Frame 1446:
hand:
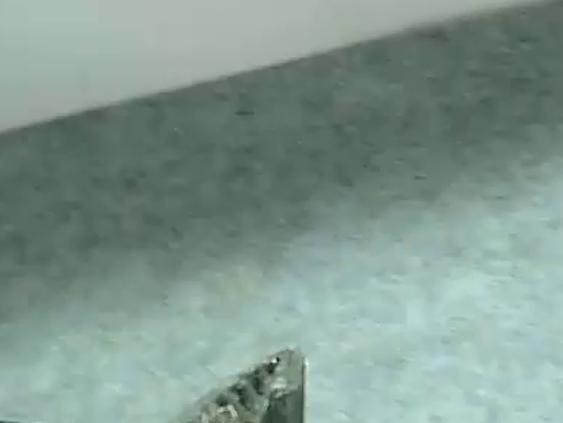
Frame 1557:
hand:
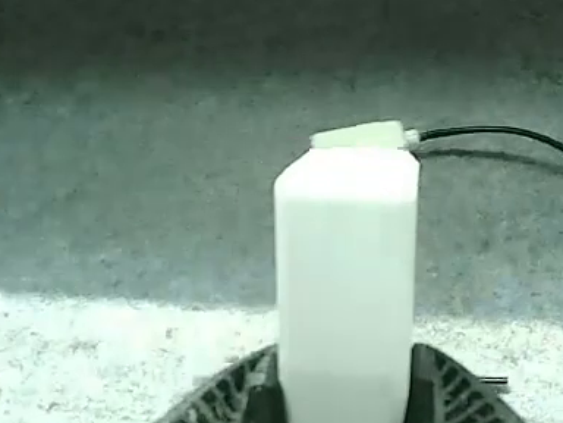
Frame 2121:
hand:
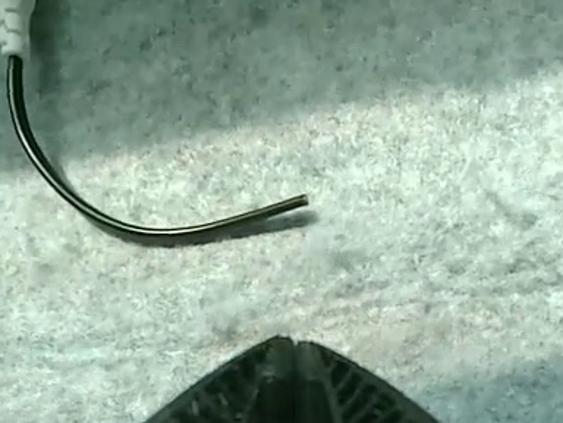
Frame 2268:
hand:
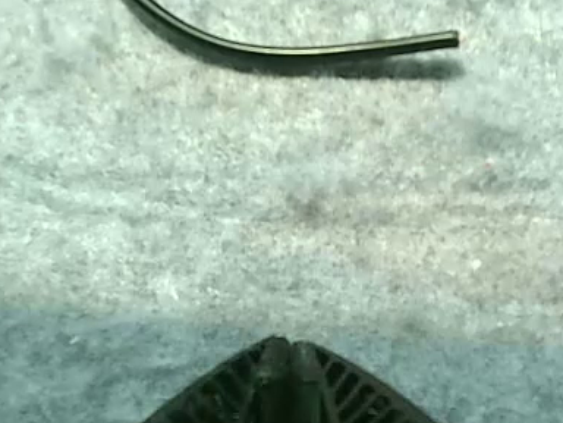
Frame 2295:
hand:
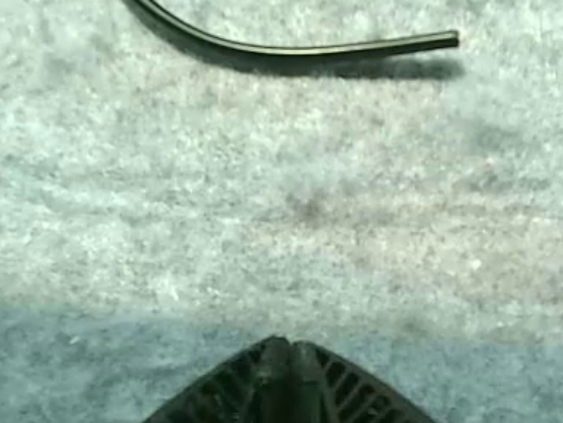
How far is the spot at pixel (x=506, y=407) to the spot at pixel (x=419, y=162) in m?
0.05
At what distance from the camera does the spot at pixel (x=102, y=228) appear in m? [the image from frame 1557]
0.40
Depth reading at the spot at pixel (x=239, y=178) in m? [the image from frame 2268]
0.15
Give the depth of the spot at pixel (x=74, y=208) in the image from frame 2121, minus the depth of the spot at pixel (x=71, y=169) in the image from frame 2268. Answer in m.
0.08
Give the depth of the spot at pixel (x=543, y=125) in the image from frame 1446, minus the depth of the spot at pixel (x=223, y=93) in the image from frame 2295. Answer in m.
0.16
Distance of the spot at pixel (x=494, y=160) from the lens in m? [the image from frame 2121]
0.20
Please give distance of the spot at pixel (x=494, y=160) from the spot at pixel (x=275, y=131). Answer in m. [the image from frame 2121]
0.07
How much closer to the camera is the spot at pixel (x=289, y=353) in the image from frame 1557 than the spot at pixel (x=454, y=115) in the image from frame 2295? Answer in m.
0.03
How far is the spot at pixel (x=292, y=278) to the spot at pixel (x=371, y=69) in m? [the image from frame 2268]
0.05
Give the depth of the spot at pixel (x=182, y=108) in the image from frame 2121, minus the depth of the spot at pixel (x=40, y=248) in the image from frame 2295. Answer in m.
0.08
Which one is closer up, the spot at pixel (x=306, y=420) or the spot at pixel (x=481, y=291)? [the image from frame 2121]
spot at pixel (x=306, y=420)
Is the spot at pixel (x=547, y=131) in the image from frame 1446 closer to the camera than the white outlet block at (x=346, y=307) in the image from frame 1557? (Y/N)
N.
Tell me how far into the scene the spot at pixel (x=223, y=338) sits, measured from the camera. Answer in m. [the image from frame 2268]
0.14
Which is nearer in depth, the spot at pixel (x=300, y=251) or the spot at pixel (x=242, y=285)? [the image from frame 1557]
spot at pixel (x=300, y=251)
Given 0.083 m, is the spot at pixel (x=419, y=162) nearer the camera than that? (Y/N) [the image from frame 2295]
N.
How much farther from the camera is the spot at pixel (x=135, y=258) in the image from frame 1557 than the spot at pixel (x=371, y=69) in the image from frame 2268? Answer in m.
0.24
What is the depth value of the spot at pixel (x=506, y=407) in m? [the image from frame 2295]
0.13
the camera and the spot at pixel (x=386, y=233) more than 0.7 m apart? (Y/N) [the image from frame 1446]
N.
